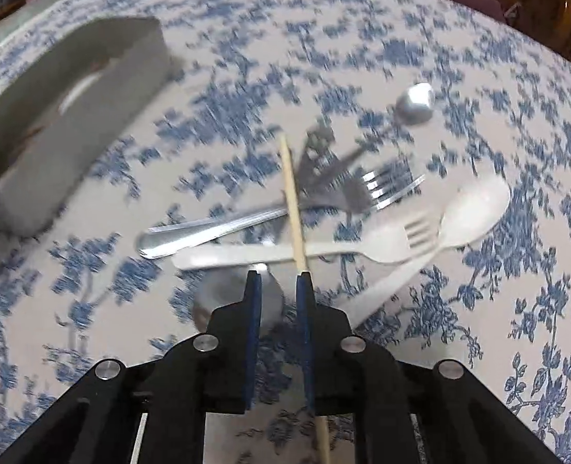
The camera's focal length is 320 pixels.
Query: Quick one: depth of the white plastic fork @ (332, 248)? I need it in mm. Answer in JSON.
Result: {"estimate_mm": 173}
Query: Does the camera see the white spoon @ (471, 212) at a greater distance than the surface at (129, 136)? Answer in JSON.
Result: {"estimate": false}
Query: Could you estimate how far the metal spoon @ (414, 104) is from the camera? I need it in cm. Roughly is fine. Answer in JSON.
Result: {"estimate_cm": 21}
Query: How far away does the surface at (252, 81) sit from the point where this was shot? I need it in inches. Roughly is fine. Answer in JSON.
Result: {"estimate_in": 10}
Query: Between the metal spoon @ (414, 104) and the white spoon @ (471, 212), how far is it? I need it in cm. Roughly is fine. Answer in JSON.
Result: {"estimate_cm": 9}
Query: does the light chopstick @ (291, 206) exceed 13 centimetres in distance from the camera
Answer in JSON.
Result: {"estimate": true}
